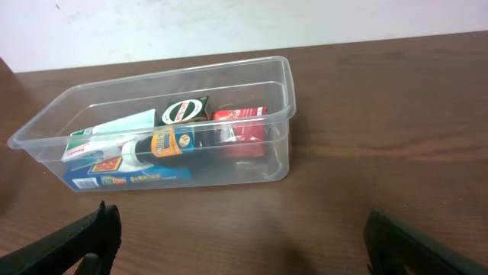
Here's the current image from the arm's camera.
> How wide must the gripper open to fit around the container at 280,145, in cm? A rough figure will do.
16
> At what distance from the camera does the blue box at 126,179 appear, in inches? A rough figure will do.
12
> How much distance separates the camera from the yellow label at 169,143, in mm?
250
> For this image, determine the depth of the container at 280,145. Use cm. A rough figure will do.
24
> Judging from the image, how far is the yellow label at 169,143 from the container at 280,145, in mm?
110
